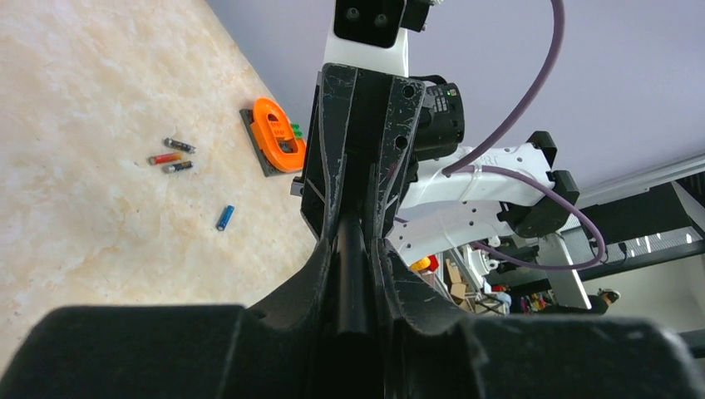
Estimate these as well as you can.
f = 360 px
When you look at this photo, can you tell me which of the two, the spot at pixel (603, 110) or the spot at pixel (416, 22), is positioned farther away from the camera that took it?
The spot at pixel (603, 110)
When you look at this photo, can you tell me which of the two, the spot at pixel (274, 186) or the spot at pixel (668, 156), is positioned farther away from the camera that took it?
The spot at pixel (668, 156)
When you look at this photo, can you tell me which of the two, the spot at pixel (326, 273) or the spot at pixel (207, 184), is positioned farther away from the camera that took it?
The spot at pixel (207, 184)
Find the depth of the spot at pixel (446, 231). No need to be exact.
53 cm
